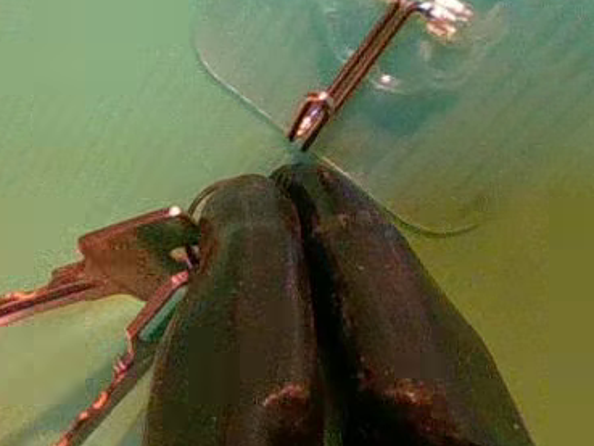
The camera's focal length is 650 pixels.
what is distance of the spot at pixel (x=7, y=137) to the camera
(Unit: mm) 124 mm
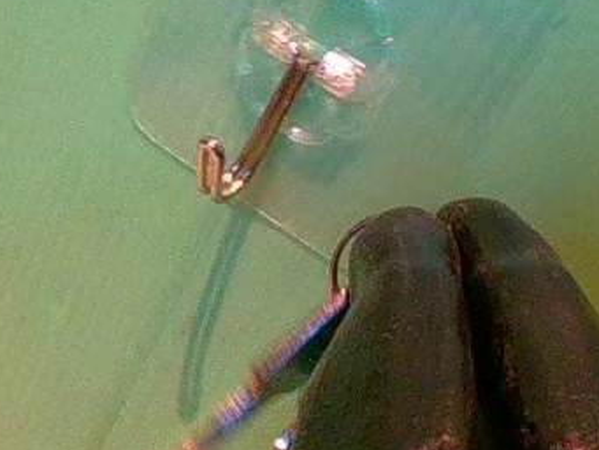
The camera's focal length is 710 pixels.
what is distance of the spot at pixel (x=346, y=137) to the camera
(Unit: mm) 117 mm
